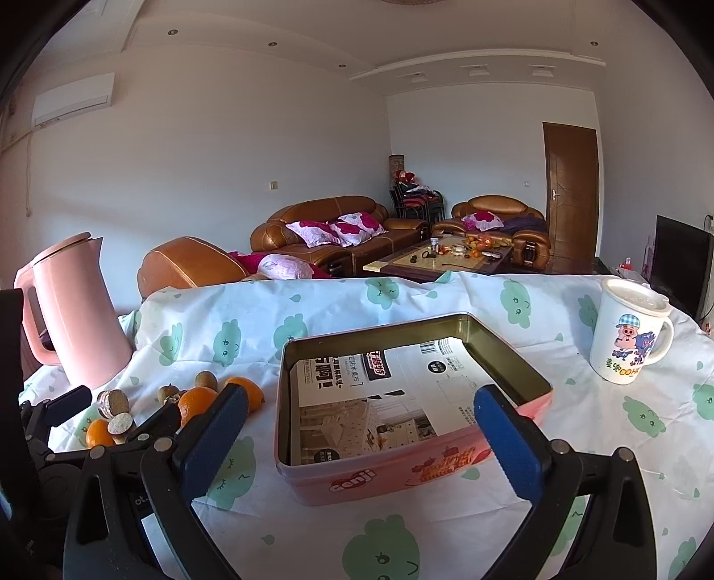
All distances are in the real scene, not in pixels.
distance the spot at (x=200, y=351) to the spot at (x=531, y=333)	42.9cm
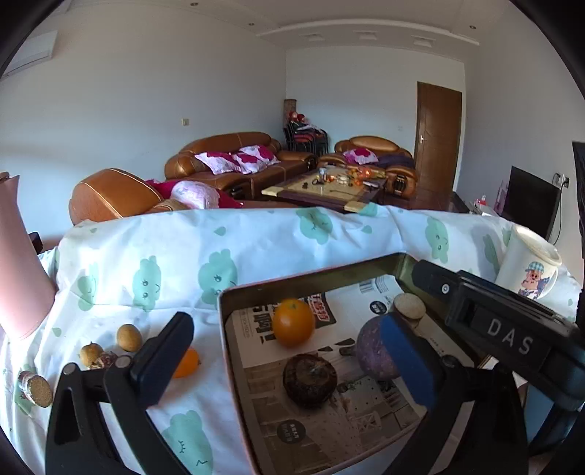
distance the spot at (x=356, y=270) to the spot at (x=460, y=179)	442.2cm
